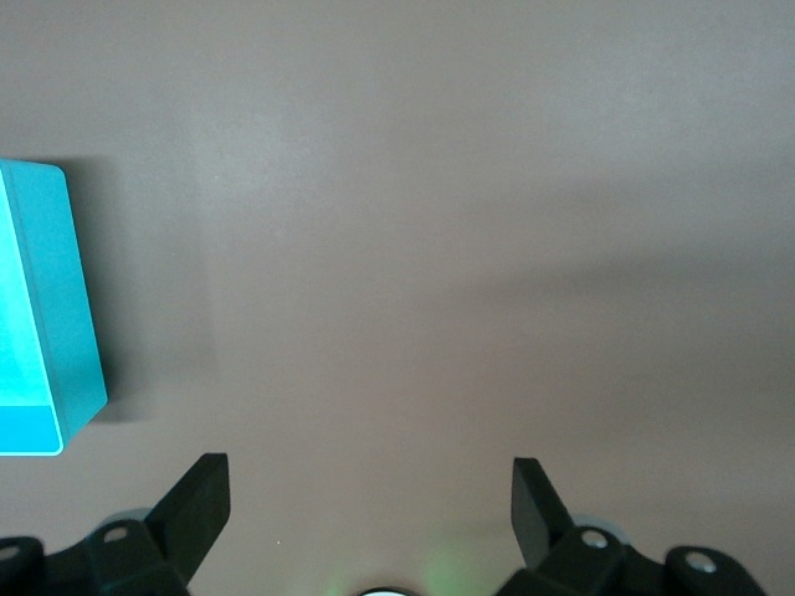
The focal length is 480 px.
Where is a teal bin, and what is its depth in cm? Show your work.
Pixel: (51, 371)
Edge pixels: (53, 167), (53, 455)
Span in the image = 455 − 167 = 288 px
Real span ≈ 32.0 cm
Distance = focal length × real span ÷ span in the image = 480 × 32.0 ÷ 288 = 53.3 cm
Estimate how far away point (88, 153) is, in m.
0.540
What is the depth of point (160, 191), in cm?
55.1
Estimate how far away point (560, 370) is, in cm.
60.1
